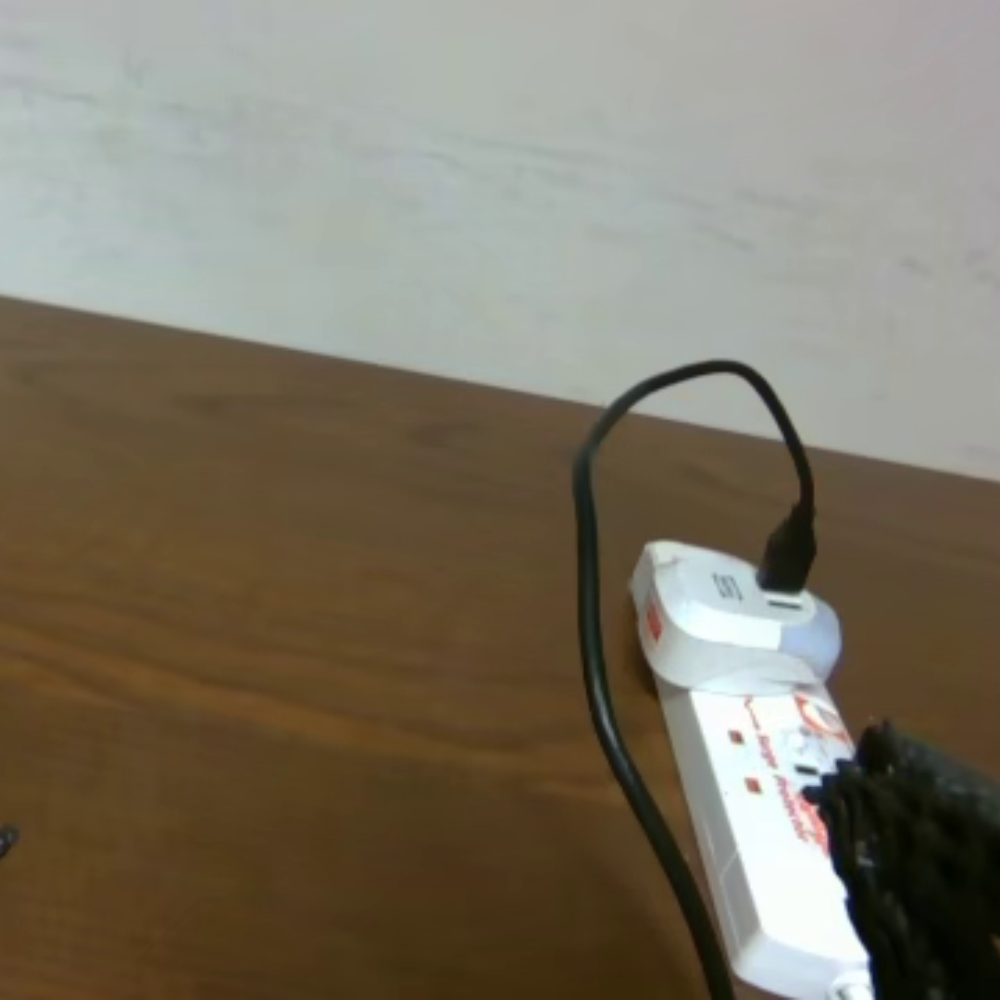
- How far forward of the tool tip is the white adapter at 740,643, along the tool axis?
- 21.9 centimetres.
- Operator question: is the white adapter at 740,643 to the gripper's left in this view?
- no
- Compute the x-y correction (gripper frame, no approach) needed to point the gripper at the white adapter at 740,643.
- Right 14.1 centimetres; down 12.3 centimetres.
